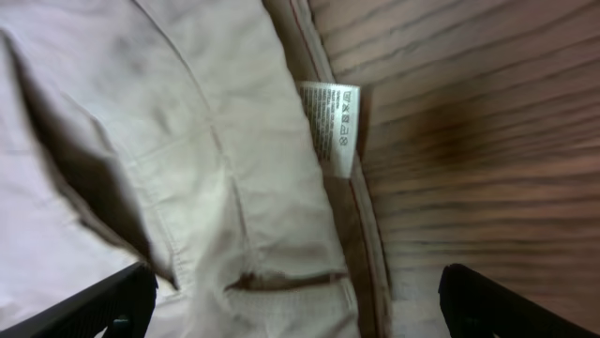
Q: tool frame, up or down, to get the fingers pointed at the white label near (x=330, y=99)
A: up
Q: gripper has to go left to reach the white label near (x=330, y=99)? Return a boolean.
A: False
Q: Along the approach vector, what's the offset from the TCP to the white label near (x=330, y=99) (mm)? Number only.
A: 69
